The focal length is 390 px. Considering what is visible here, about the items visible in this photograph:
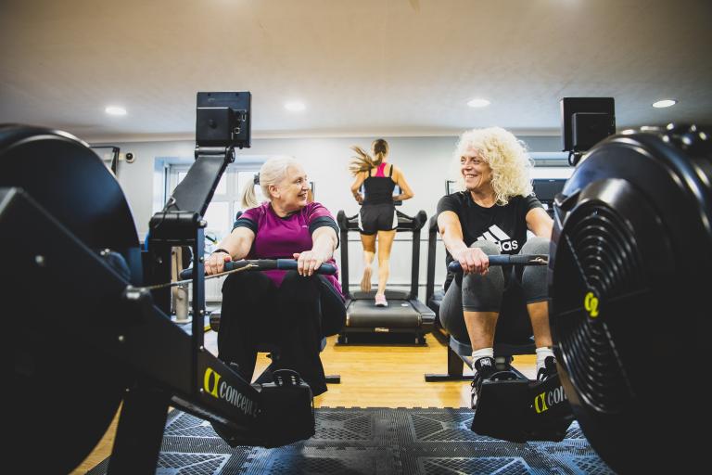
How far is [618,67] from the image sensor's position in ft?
14.0

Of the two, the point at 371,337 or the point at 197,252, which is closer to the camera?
the point at 197,252

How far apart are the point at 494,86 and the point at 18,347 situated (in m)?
5.12

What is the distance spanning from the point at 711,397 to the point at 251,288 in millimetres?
1361

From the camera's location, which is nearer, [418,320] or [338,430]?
[338,430]

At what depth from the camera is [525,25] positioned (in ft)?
11.5

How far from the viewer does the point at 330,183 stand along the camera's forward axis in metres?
6.71

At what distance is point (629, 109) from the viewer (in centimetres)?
552

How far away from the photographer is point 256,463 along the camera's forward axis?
159cm

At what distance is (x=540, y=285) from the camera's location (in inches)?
62.5

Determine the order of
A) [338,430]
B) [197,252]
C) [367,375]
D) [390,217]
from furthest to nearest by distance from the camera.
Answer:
[390,217] > [367,375] > [338,430] > [197,252]

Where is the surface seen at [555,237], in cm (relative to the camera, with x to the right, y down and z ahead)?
(55, 0, 109)

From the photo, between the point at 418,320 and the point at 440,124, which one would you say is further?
the point at 440,124

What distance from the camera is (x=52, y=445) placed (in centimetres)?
80

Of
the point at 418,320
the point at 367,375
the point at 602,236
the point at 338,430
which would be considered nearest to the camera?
the point at 602,236

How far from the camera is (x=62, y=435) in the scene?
32.4 inches

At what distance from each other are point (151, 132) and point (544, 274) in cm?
685

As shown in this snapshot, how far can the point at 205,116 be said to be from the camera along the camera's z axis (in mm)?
1524

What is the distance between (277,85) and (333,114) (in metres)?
1.20

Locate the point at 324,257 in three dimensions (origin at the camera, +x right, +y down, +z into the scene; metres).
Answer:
(-0.13, 0.08, 1.65)

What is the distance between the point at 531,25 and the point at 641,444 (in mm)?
3703

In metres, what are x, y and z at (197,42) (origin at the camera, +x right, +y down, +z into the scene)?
(-1.52, -1.86, 3.77)

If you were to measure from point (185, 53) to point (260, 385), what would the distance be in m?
3.72
